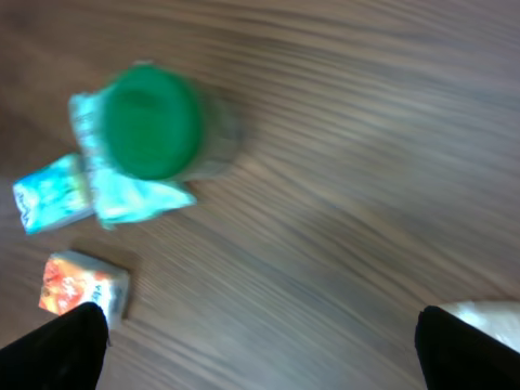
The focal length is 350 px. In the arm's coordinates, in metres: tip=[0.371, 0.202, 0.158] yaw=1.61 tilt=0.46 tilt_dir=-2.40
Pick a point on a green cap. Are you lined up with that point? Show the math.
Green cap: at (152, 104)
Where the gripper would land: (334, 224)
Error right in the image: about -0.091 m
Error up in the image: about 0.076 m
Image right, in the arm's axes = (cos(yaw), sin(yaw)) = (cos(1.61), sin(1.61)) = (-0.039, 0.999)
Image up, in the arm's axes = (-sin(yaw), cos(yaw)) = (-0.999, -0.039)
Move = error right * image right + error up * image up = -0.091 * (-0.039, 0.999) + 0.076 * (-0.999, -0.039) = (-0.072, -0.094) m
New position = tip + move = (0.371, 0.202) + (-0.072, -0.094) = (0.299, 0.108) m
Length of the move = sqrt((-0.072)^2 + (-0.094)^2) = 0.118 m
Lined up (within 0.02 m)? 0.118 >= 0.02, so no
